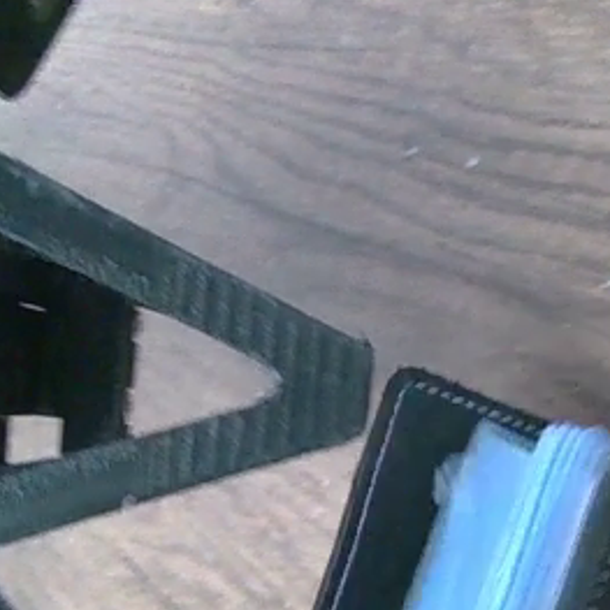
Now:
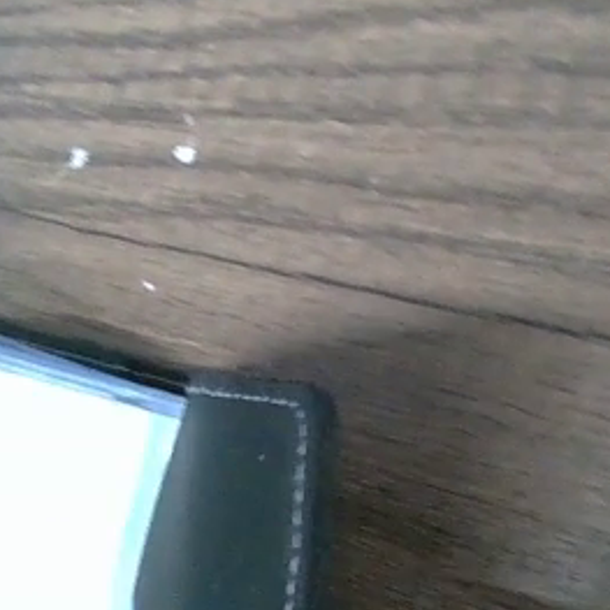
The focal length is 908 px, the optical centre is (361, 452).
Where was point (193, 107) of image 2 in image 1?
out of view
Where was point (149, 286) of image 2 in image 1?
out of view
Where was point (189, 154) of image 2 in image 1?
out of view
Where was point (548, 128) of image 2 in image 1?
out of view
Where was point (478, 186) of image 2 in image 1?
out of view
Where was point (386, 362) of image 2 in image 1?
out of view
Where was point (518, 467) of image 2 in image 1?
out of view
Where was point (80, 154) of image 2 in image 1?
out of view
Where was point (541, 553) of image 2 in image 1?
out of view
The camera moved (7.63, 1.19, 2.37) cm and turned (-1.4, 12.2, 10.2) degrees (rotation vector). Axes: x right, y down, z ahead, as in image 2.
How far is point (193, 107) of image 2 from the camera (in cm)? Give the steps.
Match in image 1: out of view, so can't triangulate
Depth: about 20.0 cm
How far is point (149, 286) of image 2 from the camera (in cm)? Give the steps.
Match in image 1: out of view, so can't triangulate
Depth: about 19.9 cm
